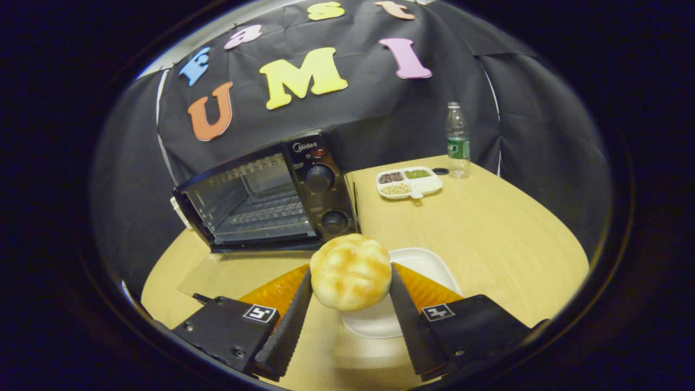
Of the two, the electric oven seen at (266,193) and pixel (221,177), which one is farther back? Answer: electric oven seen at (266,193)
Would the bun seen at (350,270) be farther from the viewpoint than the white plate seen at (429,266)? Reply YES or NO. Answer: NO
Which one is closer up, pixel (438,122) or the wooden table seen at (488,228)? Answer: wooden table seen at (488,228)
Length of the straight line joining the wooden table seen at (488,228) and pixel (438,122) (m)? No need to be exact. Answer: 0.59
Find the depth of pixel (321,138). Give it in m. No need to be exact. Answer: 0.19
Straight-line distance, the electric oven seen at (266,193) to the bun seen at (350,270) (m)? No need to be exact. Answer: 0.43
Which object lies further away from the lens, pixel (272,302) or pixel (238,140)? Answer: pixel (238,140)
From this vantage point, how far off is pixel (382,270) (m)? No need to be exact. Answer: 0.12
